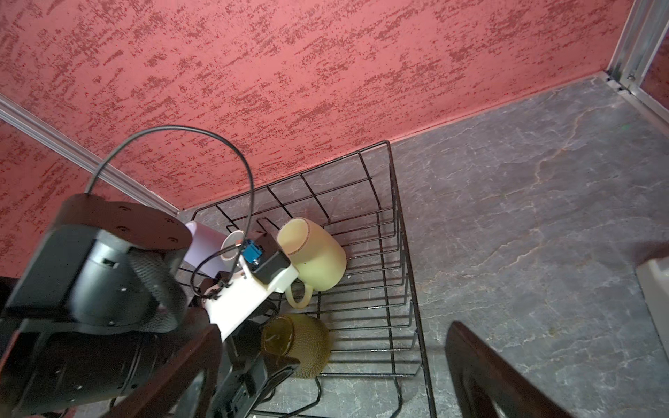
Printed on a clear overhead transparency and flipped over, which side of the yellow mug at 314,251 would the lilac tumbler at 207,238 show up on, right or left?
right
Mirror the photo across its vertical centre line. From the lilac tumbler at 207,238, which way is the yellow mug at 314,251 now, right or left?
left
